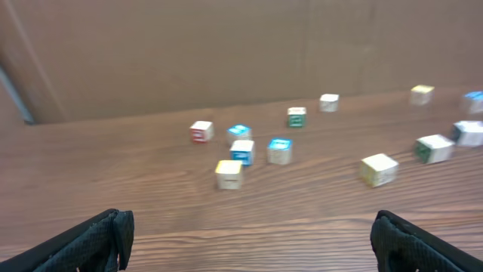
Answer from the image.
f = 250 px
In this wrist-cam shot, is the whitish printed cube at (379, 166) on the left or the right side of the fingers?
Confirmed: right.
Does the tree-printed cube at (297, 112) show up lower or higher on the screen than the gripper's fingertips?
In the photo, the tree-printed cube at (297, 112) appears higher than the gripper's fingertips.
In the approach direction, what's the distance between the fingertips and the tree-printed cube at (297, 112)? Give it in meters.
0.386 m from the fingertips.
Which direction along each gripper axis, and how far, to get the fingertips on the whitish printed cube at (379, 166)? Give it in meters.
The gripper should go 0.184 m right, 0.108 m down and 0.205 m forward.
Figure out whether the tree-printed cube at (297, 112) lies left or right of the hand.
Right for the tree-printed cube at (297, 112).
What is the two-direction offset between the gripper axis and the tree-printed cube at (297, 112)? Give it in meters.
In the gripper's own frame, pointing the fingers straight at the tree-printed cube at (297, 112) calls for a shift of 0.109 m right and 0.100 m down.
